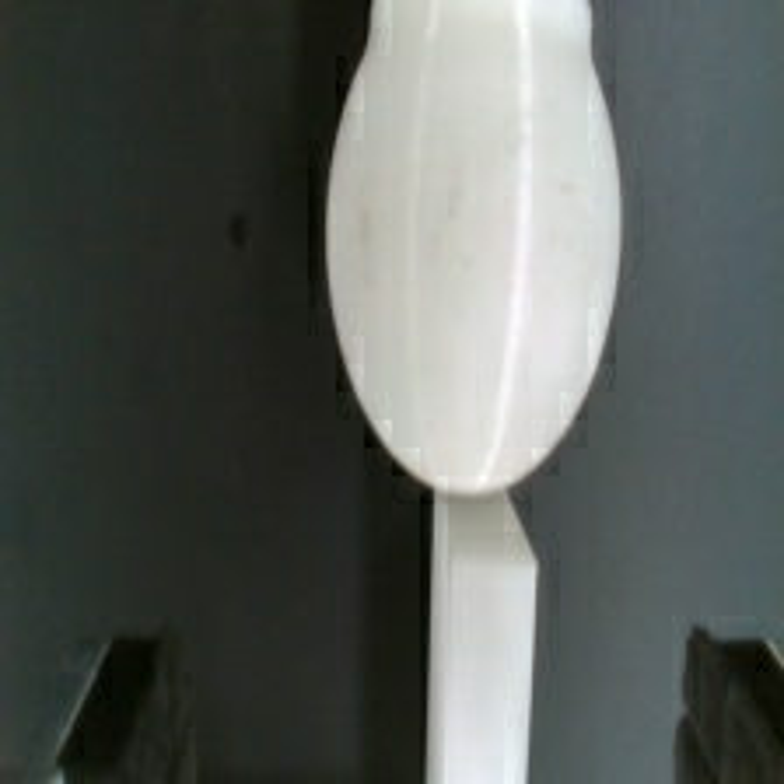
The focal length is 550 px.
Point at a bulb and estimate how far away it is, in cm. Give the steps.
Location: (484, 246)
Opposite edges: (327, 248), (617, 248)
Size in pixels = 617 - 327 = 290 px
Actual size ≈ 5.6 cm
Depth = focal length * actual size / size in pixels = 550 * 5.6 / 290 = 10.6 cm
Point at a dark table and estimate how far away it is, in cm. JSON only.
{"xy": [141, 351], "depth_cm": 15.0}
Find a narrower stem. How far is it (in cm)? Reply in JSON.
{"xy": [481, 631], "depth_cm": 13.3}
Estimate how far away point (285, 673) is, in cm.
16.4
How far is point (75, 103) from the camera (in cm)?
14.0
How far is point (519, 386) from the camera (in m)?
0.104
